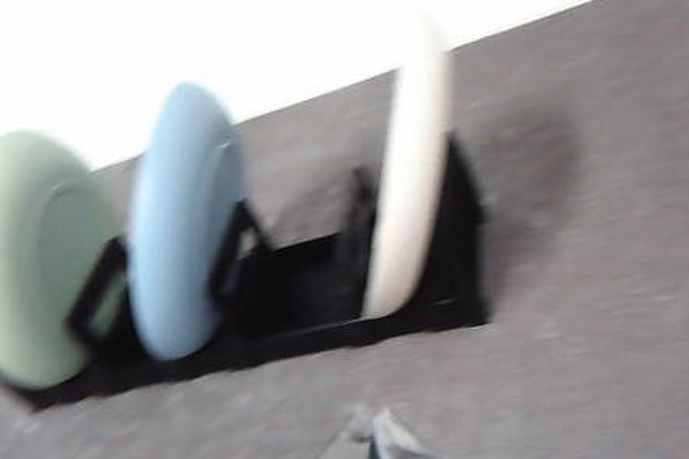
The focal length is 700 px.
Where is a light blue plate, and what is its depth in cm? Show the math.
Pixel: (190, 187)
Edge pixels: (155, 358), (209, 94)
Size in pixels = √((209 - 155)² + (358 - 94)²) = 269 px
True size ≈ 17.7 cm
Distance = focal length · true size / size in pixels = 700 · 17.7 / 269 = 46.1 cm
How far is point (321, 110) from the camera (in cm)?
76.8
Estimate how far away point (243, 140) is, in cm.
79.8
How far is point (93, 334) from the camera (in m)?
0.545
